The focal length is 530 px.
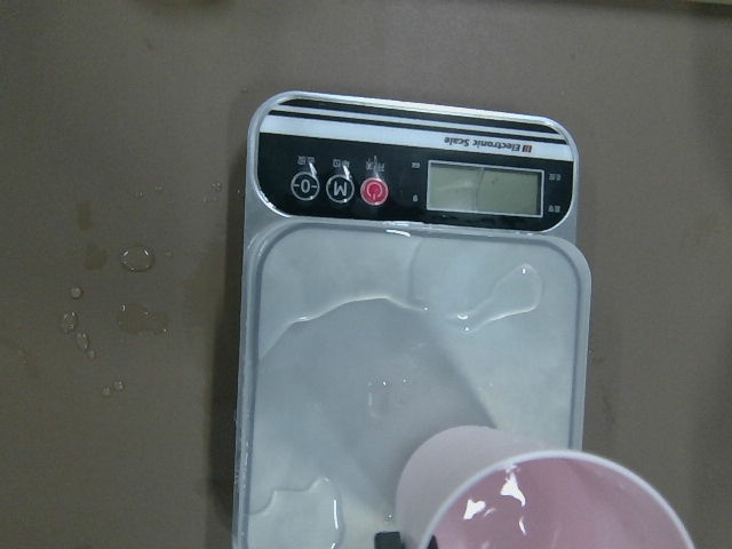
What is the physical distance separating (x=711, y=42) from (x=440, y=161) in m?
0.173

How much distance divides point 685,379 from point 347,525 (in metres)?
0.195

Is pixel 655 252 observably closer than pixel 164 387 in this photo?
No

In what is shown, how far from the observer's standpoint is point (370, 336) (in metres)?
0.208

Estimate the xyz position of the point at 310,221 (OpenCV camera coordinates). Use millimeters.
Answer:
(-21, -22, 203)

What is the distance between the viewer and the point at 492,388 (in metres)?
0.218

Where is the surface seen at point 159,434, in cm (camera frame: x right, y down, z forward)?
(-8.9, 6.8, 23.0)

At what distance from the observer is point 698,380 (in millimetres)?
281

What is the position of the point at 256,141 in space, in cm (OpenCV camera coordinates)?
(-4.4, -5.5, 21.3)

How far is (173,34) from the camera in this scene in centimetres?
22.6

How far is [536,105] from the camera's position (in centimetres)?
25.9

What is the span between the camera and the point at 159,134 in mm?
226

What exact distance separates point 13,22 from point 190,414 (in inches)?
7.00

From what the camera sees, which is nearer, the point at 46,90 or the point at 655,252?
the point at 46,90

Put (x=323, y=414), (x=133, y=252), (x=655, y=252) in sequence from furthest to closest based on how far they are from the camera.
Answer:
(x=655, y=252)
(x=133, y=252)
(x=323, y=414)

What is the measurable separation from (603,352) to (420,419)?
116 mm

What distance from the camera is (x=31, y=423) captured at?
0.220 meters

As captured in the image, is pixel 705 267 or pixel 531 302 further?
pixel 705 267

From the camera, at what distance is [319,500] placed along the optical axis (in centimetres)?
20.6

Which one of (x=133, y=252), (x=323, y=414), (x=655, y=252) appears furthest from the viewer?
(x=655, y=252)

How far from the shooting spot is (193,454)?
0.764 feet

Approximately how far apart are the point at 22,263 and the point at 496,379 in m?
0.201

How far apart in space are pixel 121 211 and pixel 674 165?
0.269 metres
